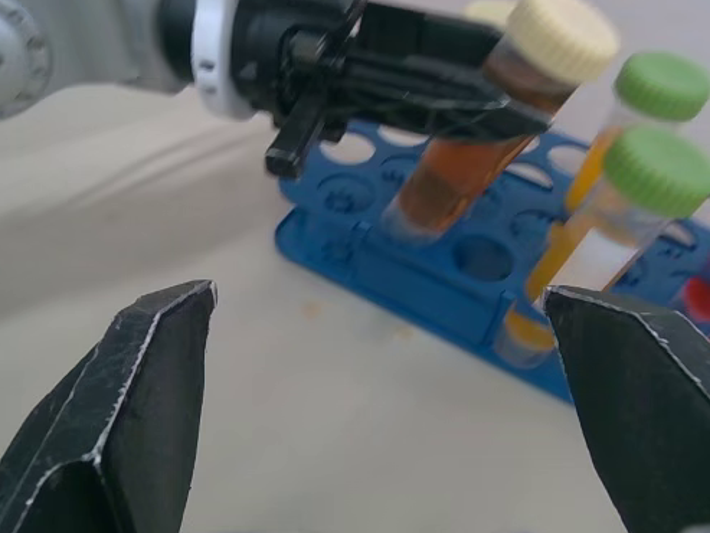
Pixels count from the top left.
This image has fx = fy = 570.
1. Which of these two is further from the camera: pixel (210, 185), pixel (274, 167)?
pixel (210, 185)
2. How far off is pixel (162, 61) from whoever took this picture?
211 mm
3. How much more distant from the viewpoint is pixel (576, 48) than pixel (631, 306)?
89 mm
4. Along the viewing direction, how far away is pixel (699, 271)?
267 mm
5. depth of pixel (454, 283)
253 mm
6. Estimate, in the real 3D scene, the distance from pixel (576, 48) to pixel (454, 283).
112 mm
